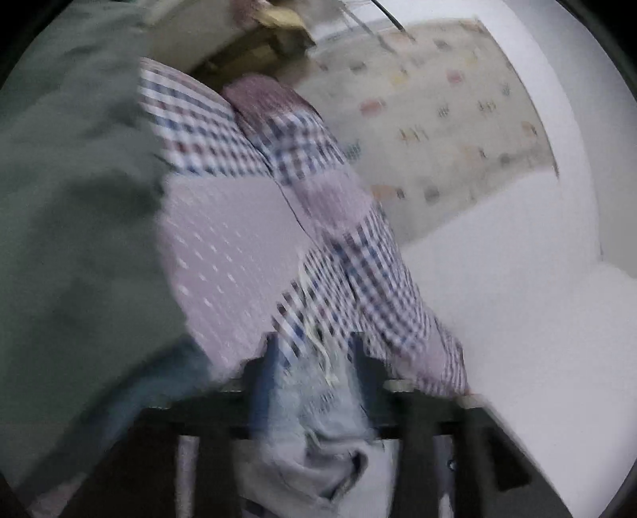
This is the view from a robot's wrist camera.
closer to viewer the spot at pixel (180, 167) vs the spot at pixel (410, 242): spot at pixel (180, 167)
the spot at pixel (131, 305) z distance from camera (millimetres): 100
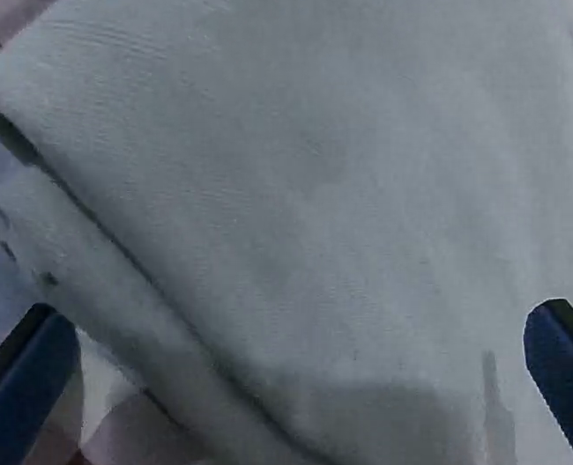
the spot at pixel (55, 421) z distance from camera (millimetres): 88
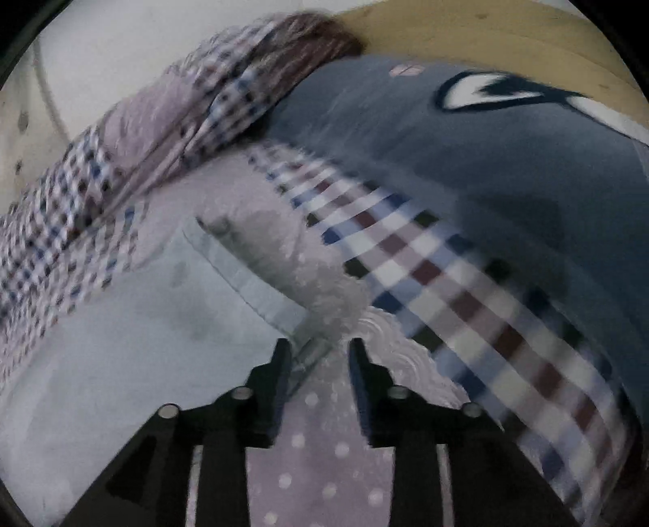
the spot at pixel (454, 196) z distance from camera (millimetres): 198
